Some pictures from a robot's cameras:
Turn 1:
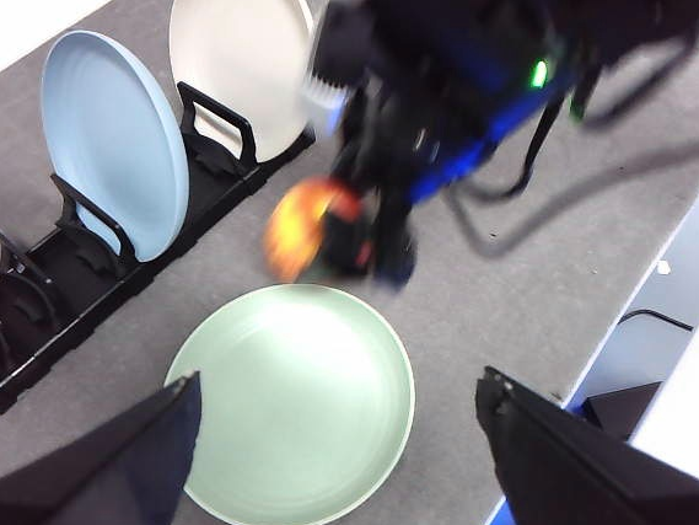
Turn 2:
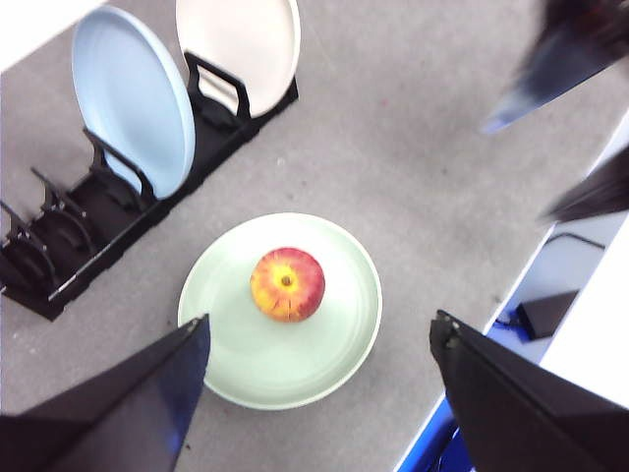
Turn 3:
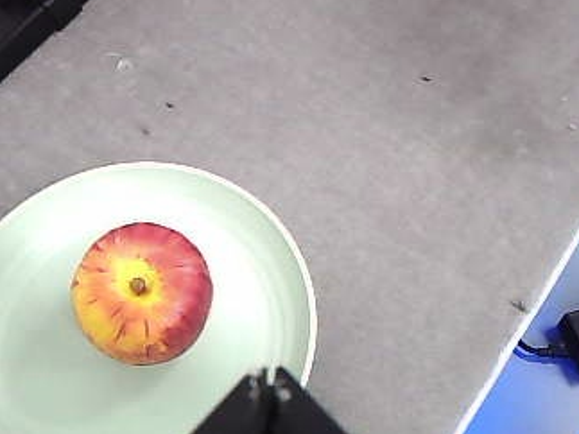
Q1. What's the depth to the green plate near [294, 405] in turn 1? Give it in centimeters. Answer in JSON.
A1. {"answer_cm": 45.6}

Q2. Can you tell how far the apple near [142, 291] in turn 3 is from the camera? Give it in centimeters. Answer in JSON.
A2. {"answer_cm": 39.4}

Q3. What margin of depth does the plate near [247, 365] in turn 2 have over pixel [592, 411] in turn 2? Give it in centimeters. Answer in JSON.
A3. {"answer_cm": 35.7}

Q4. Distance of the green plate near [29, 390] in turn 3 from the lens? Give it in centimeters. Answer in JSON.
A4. {"answer_cm": 43.8}

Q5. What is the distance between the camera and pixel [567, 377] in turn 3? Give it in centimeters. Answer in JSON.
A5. {"answer_cm": 132.2}

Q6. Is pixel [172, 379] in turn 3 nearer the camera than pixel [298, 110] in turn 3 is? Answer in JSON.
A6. {"answer": true}

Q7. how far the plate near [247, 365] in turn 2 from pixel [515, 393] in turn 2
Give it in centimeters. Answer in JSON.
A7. {"answer_cm": 37.5}

